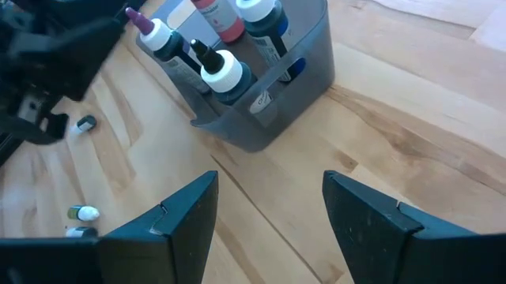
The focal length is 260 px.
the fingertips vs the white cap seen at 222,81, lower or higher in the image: lower
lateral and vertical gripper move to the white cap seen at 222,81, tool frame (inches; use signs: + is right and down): [-1.2, -1.3]
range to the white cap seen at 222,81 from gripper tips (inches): 3.8
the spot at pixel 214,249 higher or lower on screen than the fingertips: lower
